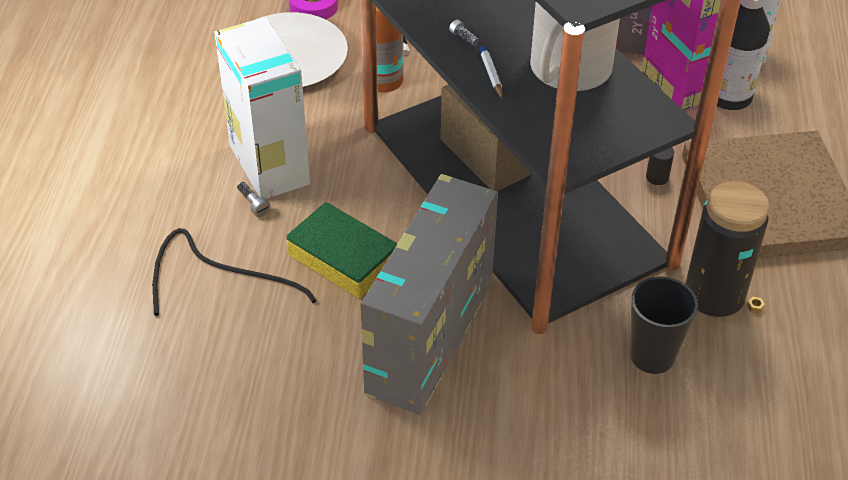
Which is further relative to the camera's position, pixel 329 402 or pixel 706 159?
pixel 706 159

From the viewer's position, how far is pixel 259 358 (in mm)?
1425

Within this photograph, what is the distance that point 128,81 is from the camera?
173.1 centimetres

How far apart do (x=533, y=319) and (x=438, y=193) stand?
17.9 cm

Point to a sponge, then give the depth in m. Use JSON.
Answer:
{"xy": [340, 248], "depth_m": 1.490}

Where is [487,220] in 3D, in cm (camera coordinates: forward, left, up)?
(138.4, -6.6, 2.0)

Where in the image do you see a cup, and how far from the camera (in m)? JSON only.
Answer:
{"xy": [664, 308], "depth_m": 1.411}

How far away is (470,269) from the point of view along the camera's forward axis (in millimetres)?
1381

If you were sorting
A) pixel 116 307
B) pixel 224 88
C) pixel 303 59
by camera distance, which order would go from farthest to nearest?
pixel 303 59, pixel 224 88, pixel 116 307

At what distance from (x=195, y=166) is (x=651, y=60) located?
60.2 cm

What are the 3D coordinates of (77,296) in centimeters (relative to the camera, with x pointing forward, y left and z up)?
(148.2, 38.8, -6.3)

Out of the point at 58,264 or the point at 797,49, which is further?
the point at 797,49

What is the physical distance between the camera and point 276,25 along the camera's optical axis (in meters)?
1.79

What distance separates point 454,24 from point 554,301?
0.33 m

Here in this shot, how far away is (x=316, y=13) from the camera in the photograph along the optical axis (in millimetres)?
1810

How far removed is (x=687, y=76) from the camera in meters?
1.66

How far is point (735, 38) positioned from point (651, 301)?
40.7 cm

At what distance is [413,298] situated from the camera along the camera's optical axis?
1.29 m

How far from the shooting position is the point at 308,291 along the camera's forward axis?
1.48 m
